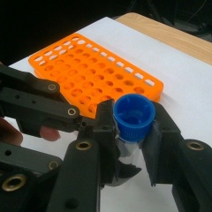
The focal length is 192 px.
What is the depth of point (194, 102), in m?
0.320
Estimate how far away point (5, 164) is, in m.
0.092
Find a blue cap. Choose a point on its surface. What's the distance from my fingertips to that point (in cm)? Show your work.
Where the fingertips would meet: pixel (124, 120), depth ≈ 11.2 cm
Blue cap: pixel (135, 116), depth ≈ 8.9 cm
Forward = object depth − fingertip depth = 8.9 − 11.2 = -2.3 cm
Right of the fingertips ≈ 0.3 cm
Down from the fingertips ≈ -0.4 cm
Distance = √(forward² + right² + down²) = √((-2.3)² + 0.3² + (-0.4)²) = 2.4 cm
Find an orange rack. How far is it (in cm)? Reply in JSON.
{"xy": [99, 79], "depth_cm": 31.8}
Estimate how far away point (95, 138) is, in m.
0.076
